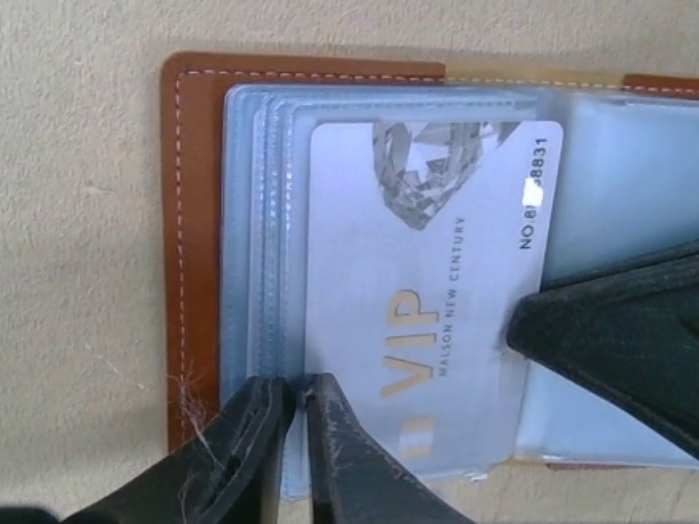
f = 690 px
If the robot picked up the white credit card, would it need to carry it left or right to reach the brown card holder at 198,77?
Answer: left
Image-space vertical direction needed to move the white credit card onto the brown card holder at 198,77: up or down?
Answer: up
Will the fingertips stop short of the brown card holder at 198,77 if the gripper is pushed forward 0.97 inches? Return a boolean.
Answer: true
